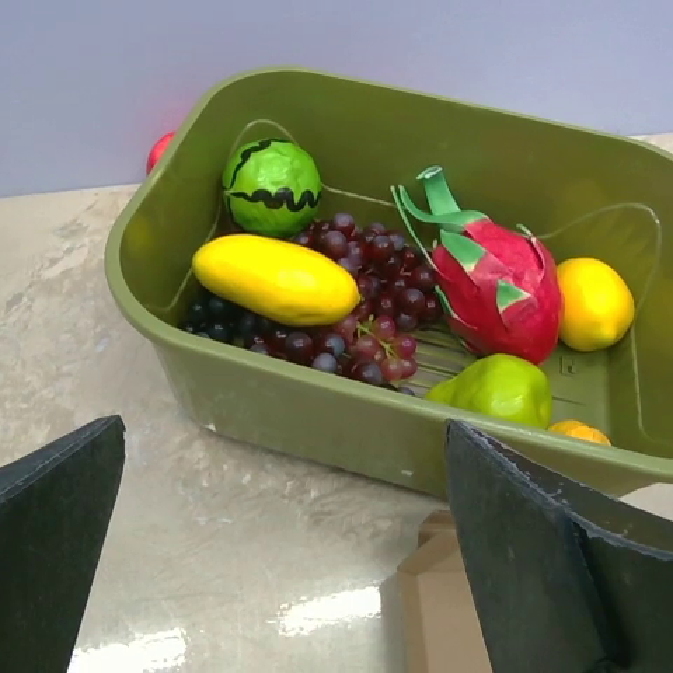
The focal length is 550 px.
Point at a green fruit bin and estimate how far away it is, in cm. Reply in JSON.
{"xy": [606, 196], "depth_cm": 43.8}
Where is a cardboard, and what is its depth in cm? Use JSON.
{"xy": [445, 638], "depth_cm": 36.1}
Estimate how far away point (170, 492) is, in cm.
40.2
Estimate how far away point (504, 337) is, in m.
0.409
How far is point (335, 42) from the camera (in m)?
0.517
